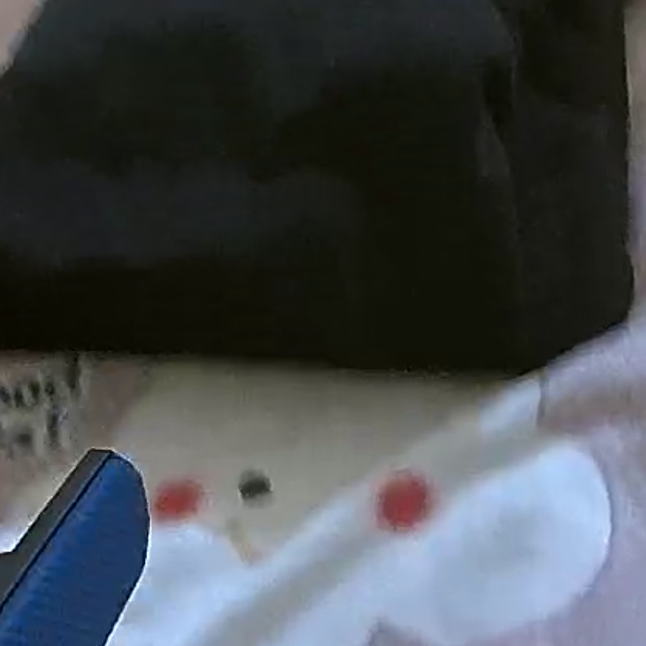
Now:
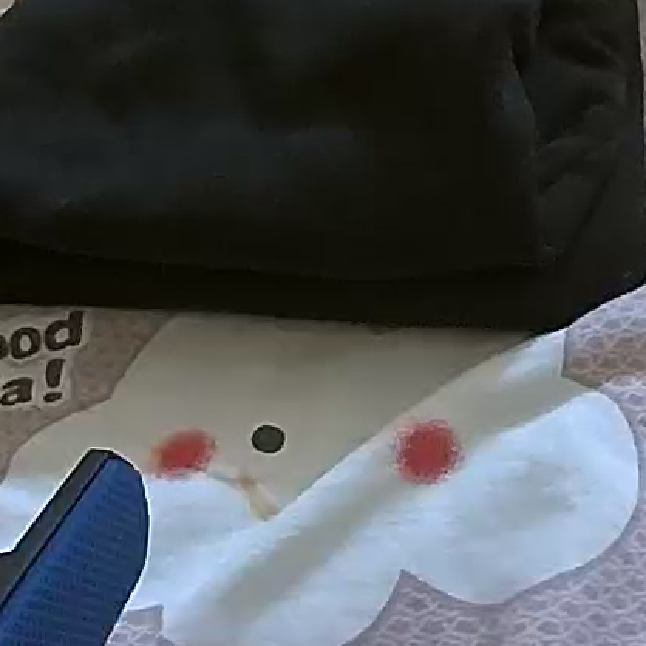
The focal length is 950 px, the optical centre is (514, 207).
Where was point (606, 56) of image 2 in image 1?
[588, 97]
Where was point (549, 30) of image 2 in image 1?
[531, 72]
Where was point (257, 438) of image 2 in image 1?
[244, 485]
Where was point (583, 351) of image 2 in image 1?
[558, 400]
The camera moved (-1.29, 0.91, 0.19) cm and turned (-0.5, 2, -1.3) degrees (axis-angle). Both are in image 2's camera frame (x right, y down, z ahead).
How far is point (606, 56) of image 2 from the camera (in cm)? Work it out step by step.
In image 1: (588, 97)
Lens distortion: small
With the camera's turn undone = (588, 97) rotated by (0.5, -2, 1.3) degrees = (557, 90)
Parallax in x = 557 − 606 = -49 px
Pixels from centre = 557 − 514 = 43 px
Depth = (focal length × move right − pixels from centre × move ahead) ÷ parallax = (950 × (-1.29) − 43 × 0.19) ÷ (-49) = (-1225.5 − 8.17) ÷ (-49) = -1233.67 ÷ (-49) = 25.2 cm
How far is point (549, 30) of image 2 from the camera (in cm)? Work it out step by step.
In image 1: (531, 72)
Lens distortion: small
With the camera's turn undone = (531, 72) rotated by (0.5, -2, 1.3) degrees = (501, 64)
Parallax in x = 501 − 549 = -48 px
Pixels from centre = 501 − 514 = -13 px
Depth = (focal length × move right − pixels from centre × move ahead) ÷ parallax = (950 × (-1.29) − (-13) × 0.19) ÷ (-48) = (-1225.5 − (-2.47)) ÷ (-48) = -1223.03 ÷ (-48) = 25.5 cm
